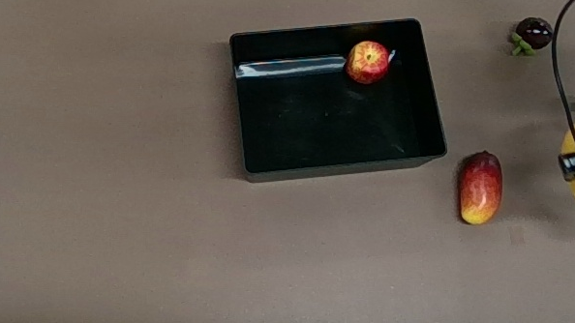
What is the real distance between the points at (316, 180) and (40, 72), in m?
0.53
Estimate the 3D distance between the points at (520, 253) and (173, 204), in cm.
57.6
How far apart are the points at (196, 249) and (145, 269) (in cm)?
8.9
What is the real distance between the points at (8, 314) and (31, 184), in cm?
21.2
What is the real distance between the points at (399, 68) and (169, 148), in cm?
43.6
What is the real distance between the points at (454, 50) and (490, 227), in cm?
32.1
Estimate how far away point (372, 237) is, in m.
1.05
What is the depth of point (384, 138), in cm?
109.6
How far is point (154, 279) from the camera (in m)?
1.02
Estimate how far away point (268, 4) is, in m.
1.18
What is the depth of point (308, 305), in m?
1.01
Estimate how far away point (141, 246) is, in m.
1.04
